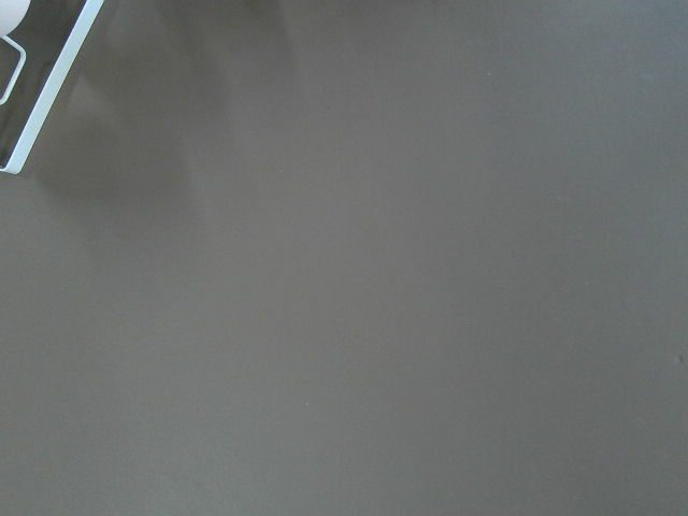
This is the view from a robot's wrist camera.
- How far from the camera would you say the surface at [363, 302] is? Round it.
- 36 centimeters
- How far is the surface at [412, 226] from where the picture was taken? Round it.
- 36 centimeters
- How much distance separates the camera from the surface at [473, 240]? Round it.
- 35 centimeters
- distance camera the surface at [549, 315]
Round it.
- 35 centimeters
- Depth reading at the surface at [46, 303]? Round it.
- 37 centimeters
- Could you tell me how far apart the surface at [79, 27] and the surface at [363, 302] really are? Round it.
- 29 centimeters
